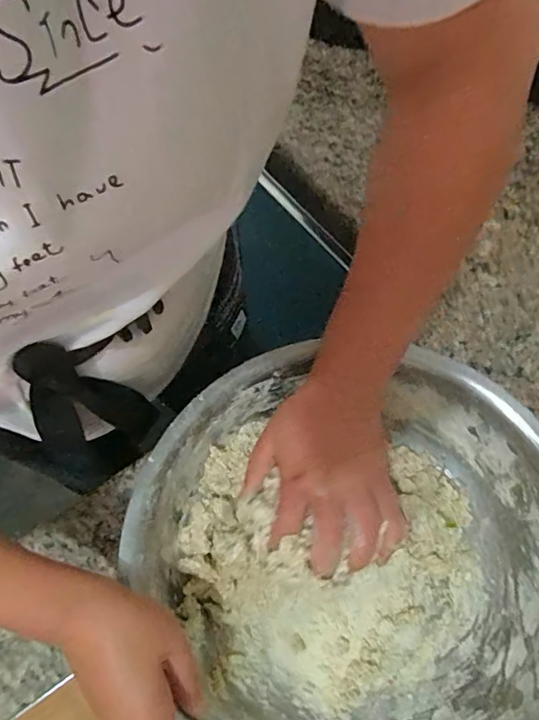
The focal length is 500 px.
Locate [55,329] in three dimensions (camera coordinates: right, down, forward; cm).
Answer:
(-11.0, -1.5, 25.7)

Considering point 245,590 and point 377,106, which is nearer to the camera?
point 245,590

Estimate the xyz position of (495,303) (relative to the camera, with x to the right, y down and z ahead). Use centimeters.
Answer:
(25.4, -6.0, 58.5)

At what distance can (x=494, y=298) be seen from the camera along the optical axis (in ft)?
1.93

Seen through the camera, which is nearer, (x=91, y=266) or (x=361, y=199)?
(x=91, y=266)

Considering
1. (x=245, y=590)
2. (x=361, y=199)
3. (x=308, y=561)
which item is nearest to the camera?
(x=308, y=561)

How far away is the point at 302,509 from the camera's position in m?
0.37

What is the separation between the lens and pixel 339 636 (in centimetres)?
41.9

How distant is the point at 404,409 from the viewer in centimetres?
46.4

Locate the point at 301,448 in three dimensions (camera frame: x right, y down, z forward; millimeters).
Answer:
(25, 69, 384)

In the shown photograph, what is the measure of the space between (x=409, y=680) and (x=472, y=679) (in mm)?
50

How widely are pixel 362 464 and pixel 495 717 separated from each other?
0.21 m

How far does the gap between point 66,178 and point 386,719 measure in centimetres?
43.9

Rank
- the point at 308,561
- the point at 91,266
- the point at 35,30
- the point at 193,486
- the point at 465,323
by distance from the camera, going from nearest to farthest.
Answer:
the point at 35,30, the point at 91,266, the point at 308,561, the point at 193,486, the point at 465,323

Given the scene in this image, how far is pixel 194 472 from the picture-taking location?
429 millimetres

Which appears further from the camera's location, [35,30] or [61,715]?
[61,715]

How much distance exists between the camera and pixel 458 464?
46.5 cm

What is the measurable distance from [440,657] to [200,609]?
0.21 metres

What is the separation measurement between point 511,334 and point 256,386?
1.032 feet

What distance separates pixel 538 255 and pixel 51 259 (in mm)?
588

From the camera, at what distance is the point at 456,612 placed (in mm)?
428

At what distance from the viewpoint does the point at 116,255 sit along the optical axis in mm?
223

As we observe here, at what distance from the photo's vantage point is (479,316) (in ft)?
1.90
